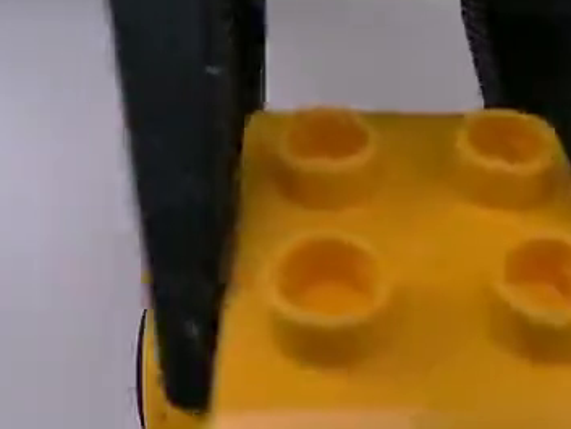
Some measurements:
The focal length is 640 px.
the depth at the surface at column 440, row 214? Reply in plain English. The depth of the surface at column 440, row 214 is 5.5 cm.
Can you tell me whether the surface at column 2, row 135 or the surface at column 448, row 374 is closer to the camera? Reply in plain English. Between the surface at column 2, row 135 and the surface at column 448, row 374, the one more in the foreground is the surface at column 448, row 374.
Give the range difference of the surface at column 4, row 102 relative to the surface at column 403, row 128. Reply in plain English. The additional distance from the camera to the surface at column 4, row 102, beyond the surface at column 403, row 128, is 14.5 cm.
